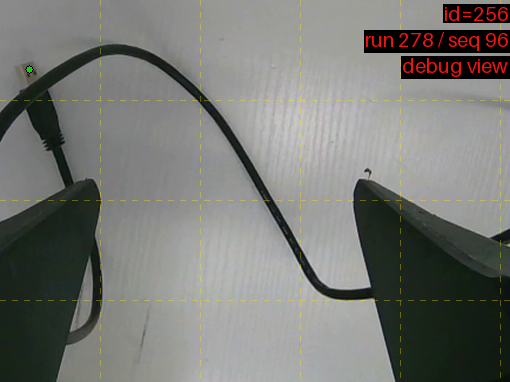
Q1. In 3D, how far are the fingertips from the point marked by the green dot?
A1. 0.160 m

